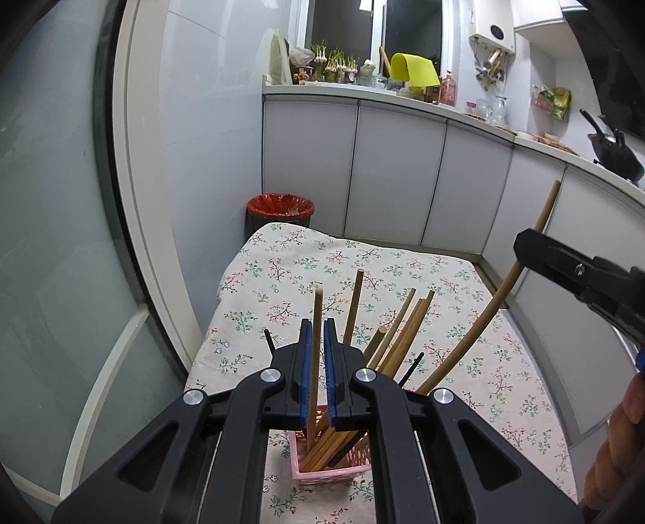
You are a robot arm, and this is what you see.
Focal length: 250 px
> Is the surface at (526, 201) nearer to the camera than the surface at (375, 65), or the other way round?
the surface at (526, 201)
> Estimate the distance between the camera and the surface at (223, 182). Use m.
0.670 m
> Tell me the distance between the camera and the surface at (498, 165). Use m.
0.891 m
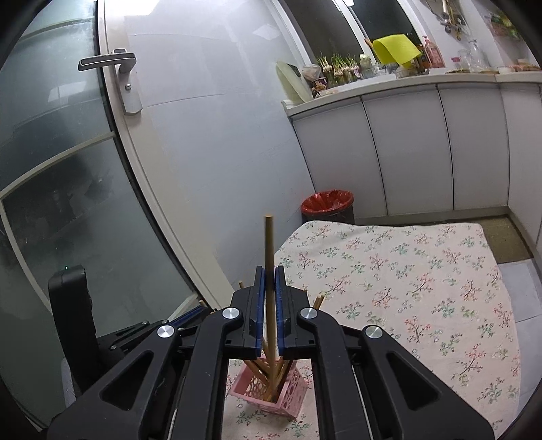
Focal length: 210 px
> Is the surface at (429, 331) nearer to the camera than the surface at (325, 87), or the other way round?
the surface at (429, 331)
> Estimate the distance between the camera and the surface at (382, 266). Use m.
0.436 m
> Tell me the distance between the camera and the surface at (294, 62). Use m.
1.183 m
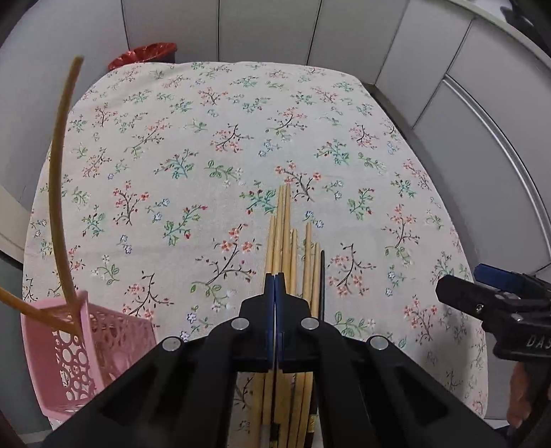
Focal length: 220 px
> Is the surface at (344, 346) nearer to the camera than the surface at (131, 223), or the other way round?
the surface at (344, 346)
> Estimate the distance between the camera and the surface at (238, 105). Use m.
0.294 m
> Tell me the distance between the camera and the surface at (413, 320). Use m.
0.180 m
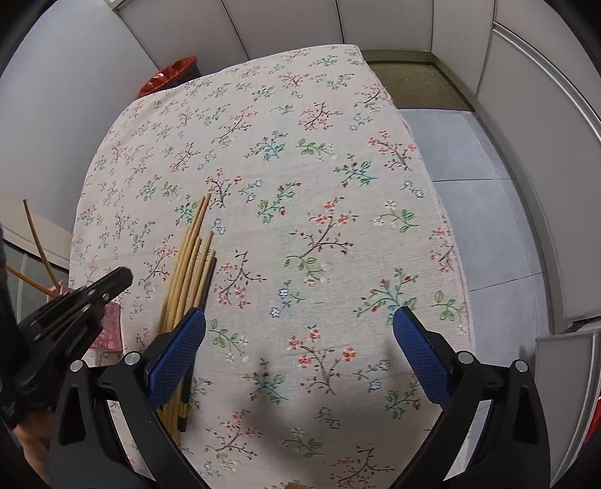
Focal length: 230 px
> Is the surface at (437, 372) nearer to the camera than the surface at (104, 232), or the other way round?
the surface at (437, 372)
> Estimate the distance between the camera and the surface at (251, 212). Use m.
0.230 m
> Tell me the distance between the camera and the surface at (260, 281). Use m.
0.201 m
